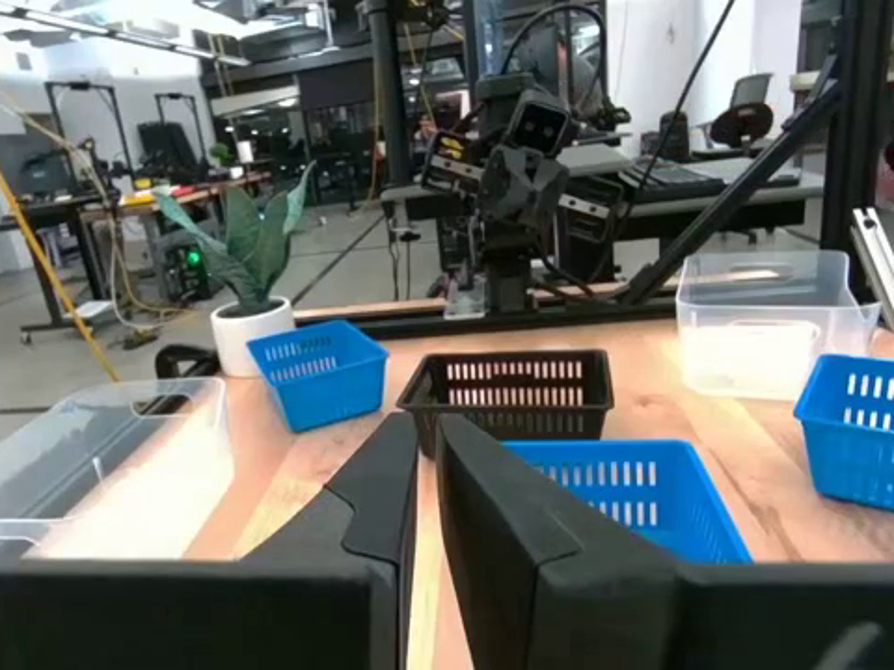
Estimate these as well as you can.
### How far does the arm still need to advance before the fingertips are even with the black basket at (561,378), in centimeters? A rough figure will do. Say it as you would aloud.
thirty-seven centimetres

### How far does the arm still need to advance before the fingertips are even with the blue basket at (343,369), in centimeters? A rough figure will do. Say it as you would aloud.
forty centimetres

### What lateral offset separates the black basket at (561,378) from the gripper's fingertips, in centimeters? A rough figure will do. Say it as you would aloud.
fifteen centimetres right

### lateral delta fingertips to the blue basket at (343,369)
[centimeters] A rough figure will do. Say it as you would aloud.
three centimetres left

